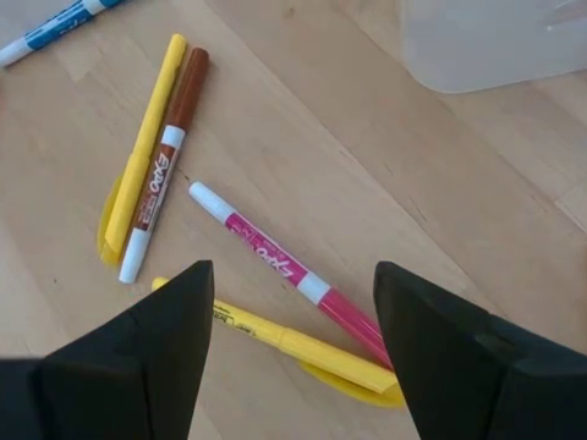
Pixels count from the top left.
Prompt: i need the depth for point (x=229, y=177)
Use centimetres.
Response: 21.1 centimeters

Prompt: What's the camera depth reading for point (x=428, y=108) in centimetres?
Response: 19.5 centimeters

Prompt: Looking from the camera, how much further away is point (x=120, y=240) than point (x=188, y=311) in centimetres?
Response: 13.6 centimeters

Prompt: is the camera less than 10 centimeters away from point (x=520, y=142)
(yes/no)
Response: No

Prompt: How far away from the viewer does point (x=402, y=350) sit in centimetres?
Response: 9.3 centimeters

